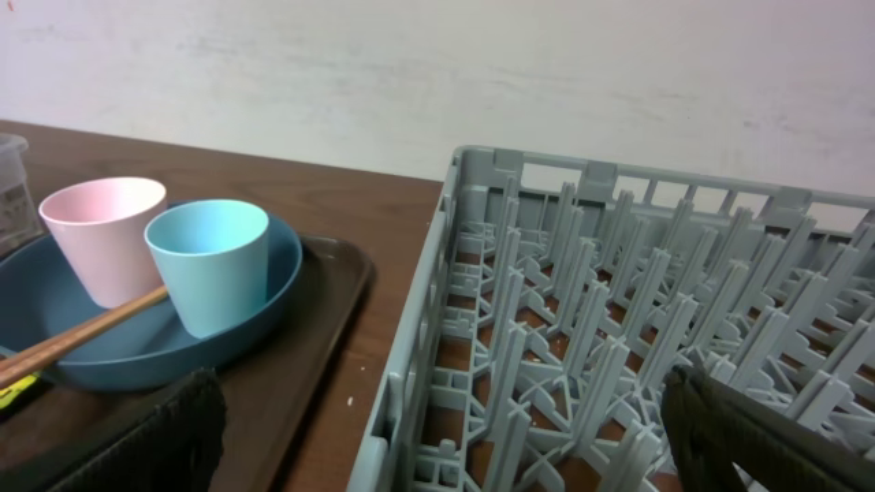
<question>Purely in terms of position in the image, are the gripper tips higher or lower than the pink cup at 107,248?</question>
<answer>Lower</answer>
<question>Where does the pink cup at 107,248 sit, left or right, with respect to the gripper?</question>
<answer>Left</answer>
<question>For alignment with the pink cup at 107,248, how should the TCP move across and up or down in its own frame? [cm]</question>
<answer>Left 22.2 centimetres, then down 5.5 centimetres</answer>
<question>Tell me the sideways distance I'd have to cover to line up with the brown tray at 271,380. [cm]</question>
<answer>Left 11.1 centimetres</answer>
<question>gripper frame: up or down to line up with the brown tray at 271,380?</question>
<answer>Down</answer>
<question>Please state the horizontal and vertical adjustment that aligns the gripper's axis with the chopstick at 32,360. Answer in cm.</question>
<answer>Left 20.6 centimetres, then down 7.7 centimetres</answer>
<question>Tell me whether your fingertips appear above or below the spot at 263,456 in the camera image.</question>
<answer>Above</answer>
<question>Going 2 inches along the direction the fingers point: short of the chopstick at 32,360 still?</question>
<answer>Yes</answer>
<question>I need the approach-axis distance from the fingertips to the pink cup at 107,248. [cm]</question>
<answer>19.6 centimetres</answer>
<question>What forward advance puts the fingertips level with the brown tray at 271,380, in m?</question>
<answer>0.163 metres</answer>
